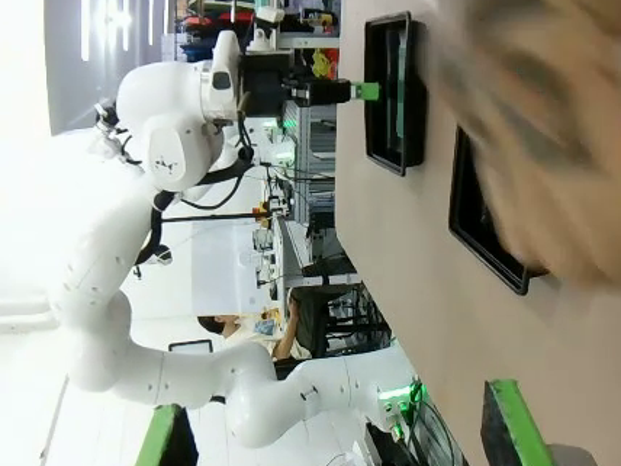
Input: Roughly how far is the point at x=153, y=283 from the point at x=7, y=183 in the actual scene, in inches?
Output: ~80.4 in
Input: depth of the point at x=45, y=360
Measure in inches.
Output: ~155.2 in
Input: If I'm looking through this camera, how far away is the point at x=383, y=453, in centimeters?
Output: ~112.3 cm
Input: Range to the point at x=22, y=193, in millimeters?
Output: ~3978 mm
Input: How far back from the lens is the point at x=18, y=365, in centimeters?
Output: ~384.5 cm
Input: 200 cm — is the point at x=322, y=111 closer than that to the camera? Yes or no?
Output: no
